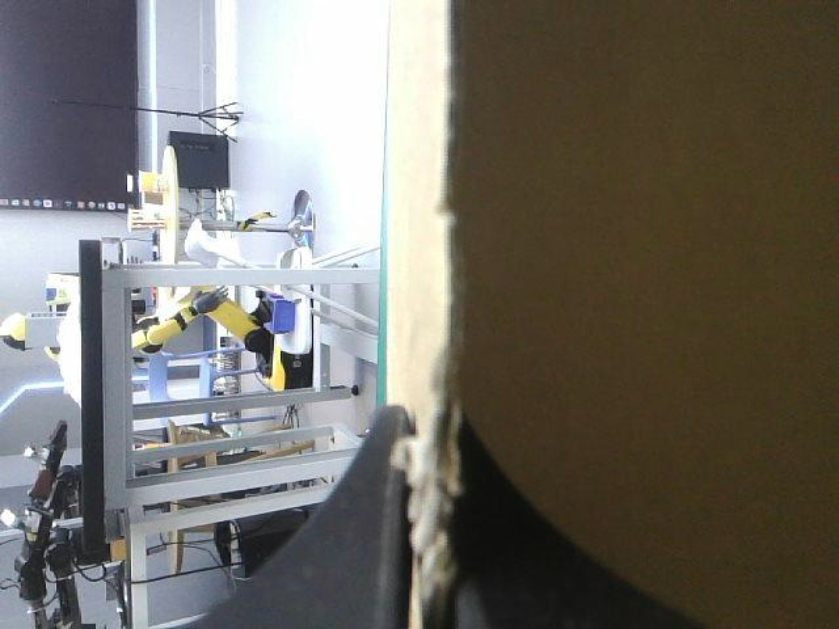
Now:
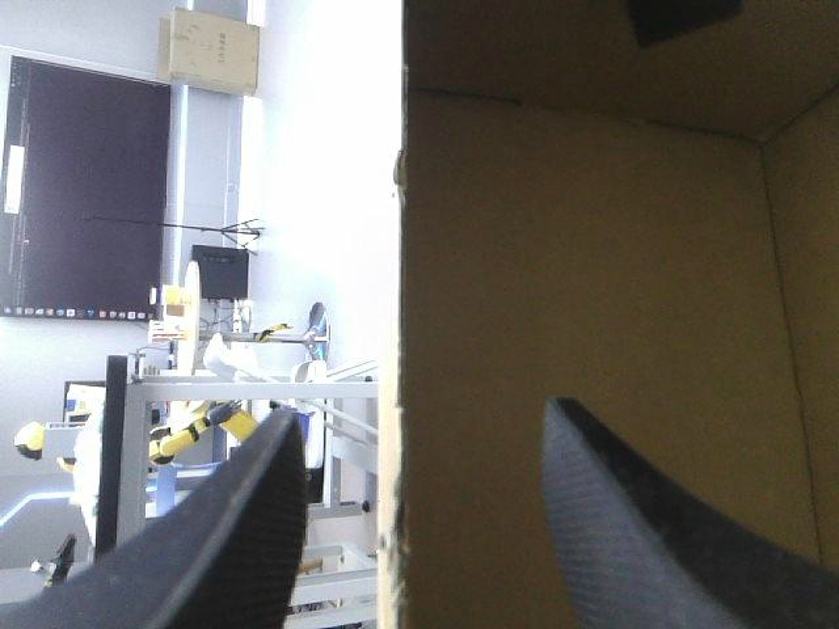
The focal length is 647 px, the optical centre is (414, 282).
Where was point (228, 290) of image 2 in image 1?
[209, 177]
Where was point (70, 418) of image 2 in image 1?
[56, 309]
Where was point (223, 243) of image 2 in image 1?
[201, 128]
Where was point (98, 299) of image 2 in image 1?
[72, 187]
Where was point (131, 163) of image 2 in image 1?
[96, 40]
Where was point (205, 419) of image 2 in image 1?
[191, 309]
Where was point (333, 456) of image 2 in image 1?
[322, 343]
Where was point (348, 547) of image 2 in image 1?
[338, 428]
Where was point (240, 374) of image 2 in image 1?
[223, 261]
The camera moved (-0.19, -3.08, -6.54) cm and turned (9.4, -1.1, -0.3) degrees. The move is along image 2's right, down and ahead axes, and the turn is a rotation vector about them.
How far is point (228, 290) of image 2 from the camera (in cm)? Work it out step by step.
In image 1: (209, 177)
Lens distortion: small
Corrected for the turn = (209, 177) rotated by (-9.4, 1.1, 0.3) degrees = (225, 283)
Disparity in y = 283 - 290 = -7 px, too small to triangulate
Estimated depth: about 480.6 cm
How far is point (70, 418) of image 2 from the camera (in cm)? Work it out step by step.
In image 1: (56, 309)
Lens distortion: small
Corrected for the turn = (56, 309) rotated by (-9.4, 1.1, 0.3) degrees = (65, 414)
Disparity in x = 65 - 70 = -5 px, too small to triangulate
Estimated depth: about 281.3 cm
